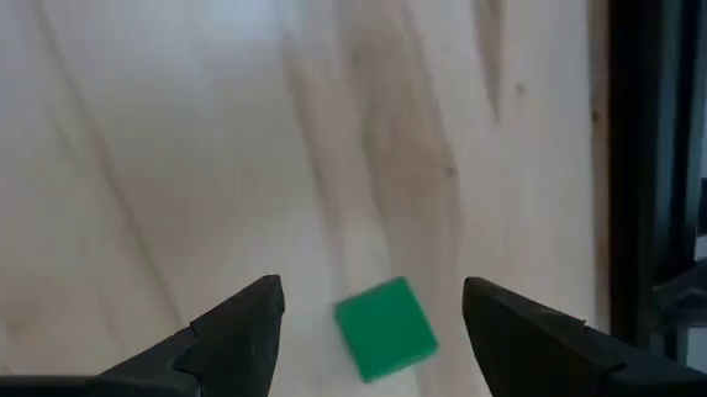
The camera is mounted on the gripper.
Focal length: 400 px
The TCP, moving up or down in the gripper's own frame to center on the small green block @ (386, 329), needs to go 3.7 centimeters down.
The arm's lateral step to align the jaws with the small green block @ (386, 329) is 0.8 centimeters to the right.
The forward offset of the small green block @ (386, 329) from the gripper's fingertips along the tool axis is 3.5 centimeters.
